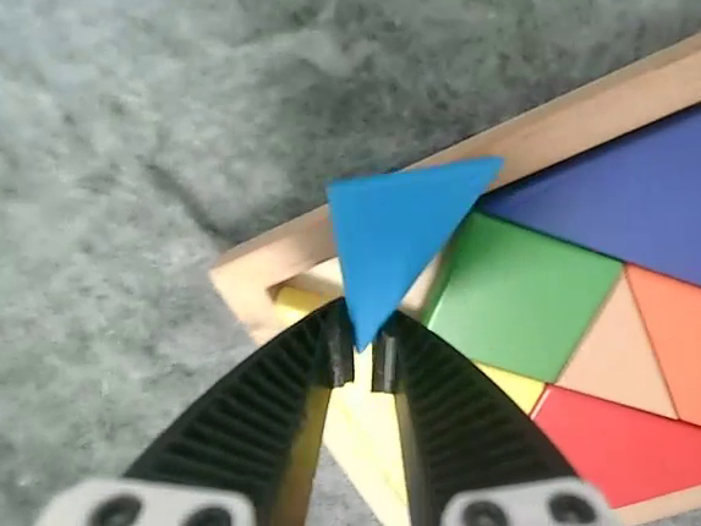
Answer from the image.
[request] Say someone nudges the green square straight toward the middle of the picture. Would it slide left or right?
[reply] left
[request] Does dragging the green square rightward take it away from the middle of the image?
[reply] yes
